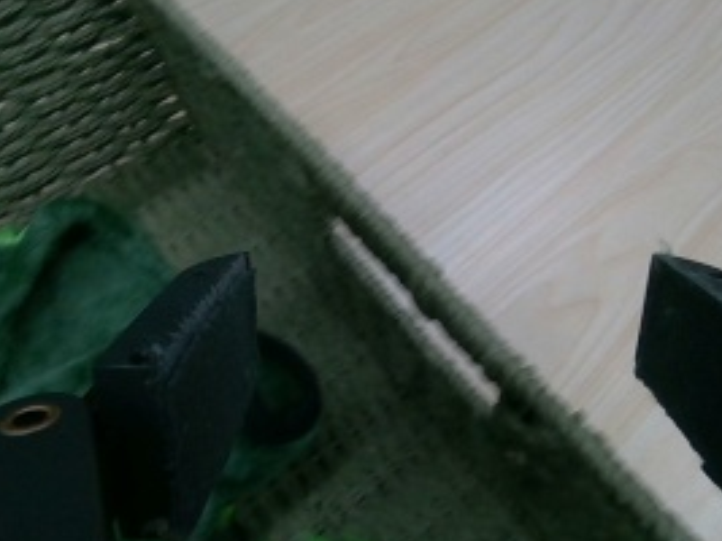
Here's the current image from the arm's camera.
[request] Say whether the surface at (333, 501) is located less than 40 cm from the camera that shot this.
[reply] yes
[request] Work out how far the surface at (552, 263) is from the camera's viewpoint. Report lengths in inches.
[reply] 11.0
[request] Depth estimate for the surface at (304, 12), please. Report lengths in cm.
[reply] 38.3
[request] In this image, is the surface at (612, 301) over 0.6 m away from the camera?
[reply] no
